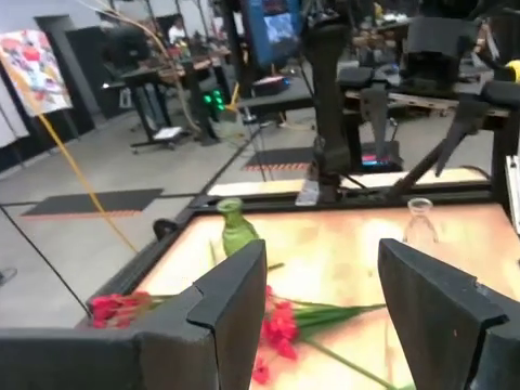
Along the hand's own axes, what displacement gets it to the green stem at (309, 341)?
right 1.9 cm / down 31.8 cm / forward 31.6 cm
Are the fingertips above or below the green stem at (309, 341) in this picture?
above
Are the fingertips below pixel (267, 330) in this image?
no
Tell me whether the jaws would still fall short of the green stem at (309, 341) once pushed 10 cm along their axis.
yes
